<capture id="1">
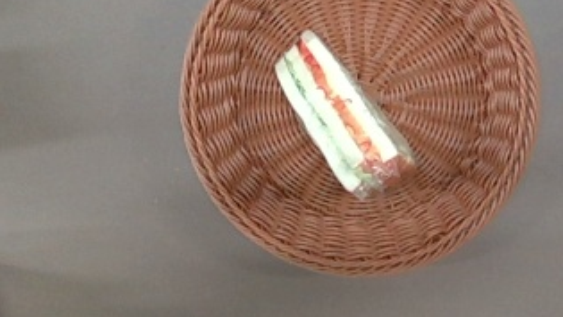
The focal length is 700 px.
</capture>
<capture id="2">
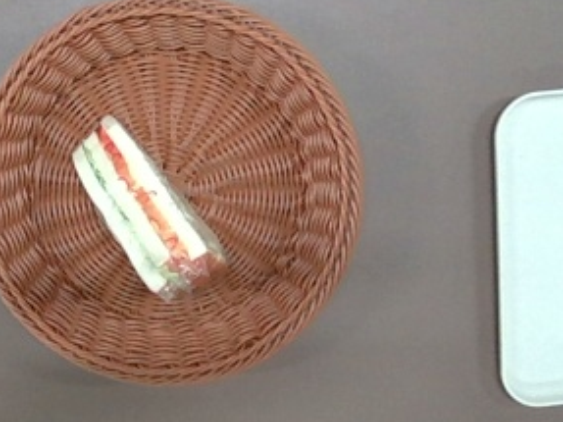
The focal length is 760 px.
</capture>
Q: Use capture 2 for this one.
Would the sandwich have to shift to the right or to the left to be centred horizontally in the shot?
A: right
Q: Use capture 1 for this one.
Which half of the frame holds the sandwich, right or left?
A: right
